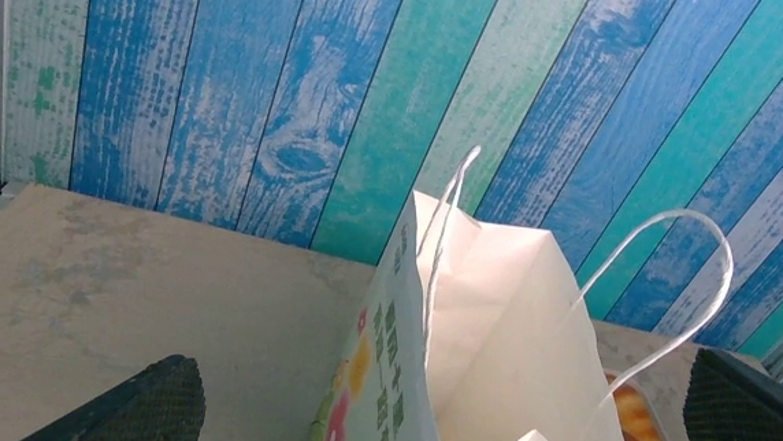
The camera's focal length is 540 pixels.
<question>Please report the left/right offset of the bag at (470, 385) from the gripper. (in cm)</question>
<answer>Should be 2.2 cm to the right.</answer>
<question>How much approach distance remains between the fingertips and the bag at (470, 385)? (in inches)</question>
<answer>That'd be 9.8 in.</answer>
